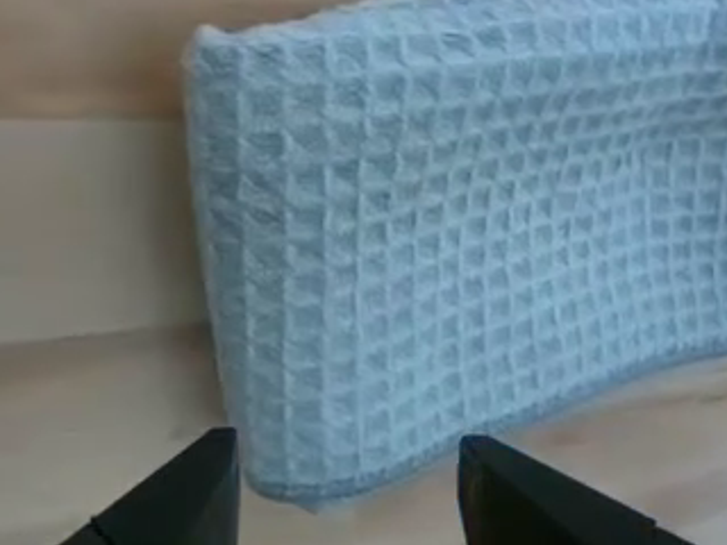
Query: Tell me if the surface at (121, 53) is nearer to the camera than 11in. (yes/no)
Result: Yes
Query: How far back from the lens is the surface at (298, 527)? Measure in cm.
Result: The depth is 19.8cm.
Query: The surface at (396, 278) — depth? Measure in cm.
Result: It's 15.6cm away.
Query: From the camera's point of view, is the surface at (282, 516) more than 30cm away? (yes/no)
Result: No
